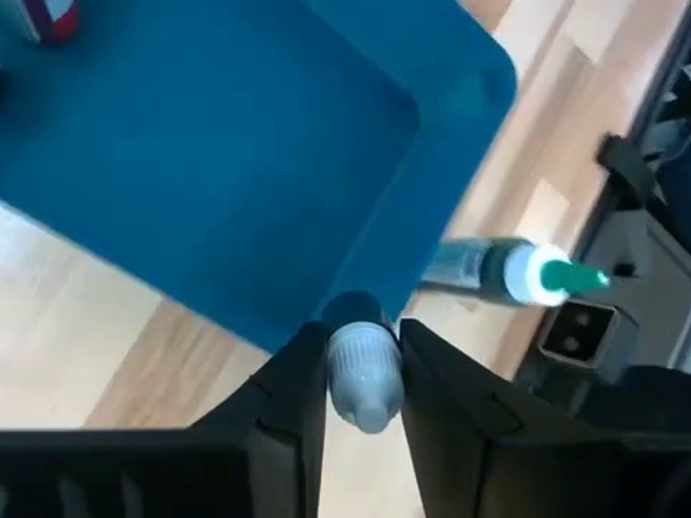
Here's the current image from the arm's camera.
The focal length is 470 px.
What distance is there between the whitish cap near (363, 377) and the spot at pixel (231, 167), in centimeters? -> 18.7
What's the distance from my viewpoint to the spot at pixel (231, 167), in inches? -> 9.8
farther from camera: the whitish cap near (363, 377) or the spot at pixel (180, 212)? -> spot at pixel (180, 212)
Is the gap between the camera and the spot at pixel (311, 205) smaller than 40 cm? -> yes
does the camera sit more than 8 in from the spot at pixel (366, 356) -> no
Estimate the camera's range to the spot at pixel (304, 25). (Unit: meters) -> 0.262
